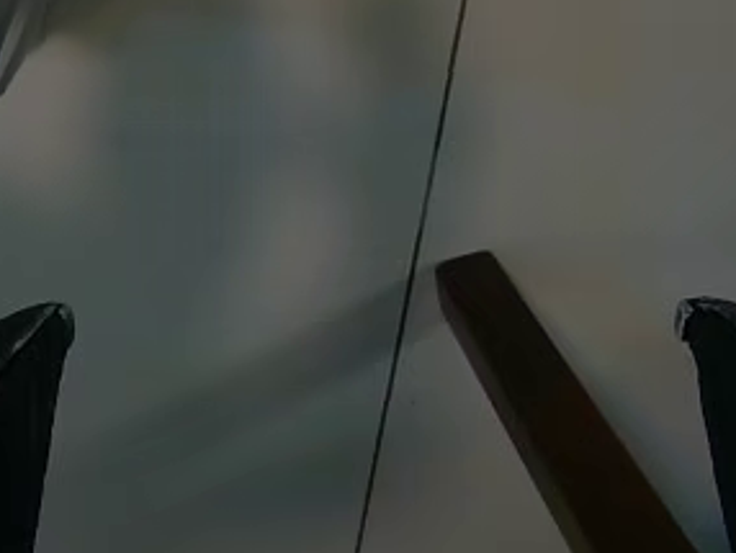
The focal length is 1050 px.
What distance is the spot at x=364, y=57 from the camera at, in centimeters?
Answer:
I'd say 61.6 centimeters.
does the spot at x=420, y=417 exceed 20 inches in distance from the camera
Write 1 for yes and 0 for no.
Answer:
1
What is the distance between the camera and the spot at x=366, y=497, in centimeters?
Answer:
Somewhere near 81.3 centimeters.
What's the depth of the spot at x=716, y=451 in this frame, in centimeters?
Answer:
Somewhere near 11.2 centimeters.
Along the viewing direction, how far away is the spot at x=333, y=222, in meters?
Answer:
About 0.668 meters.
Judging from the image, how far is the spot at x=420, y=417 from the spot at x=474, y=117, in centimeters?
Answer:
approx 24.5 centimeters
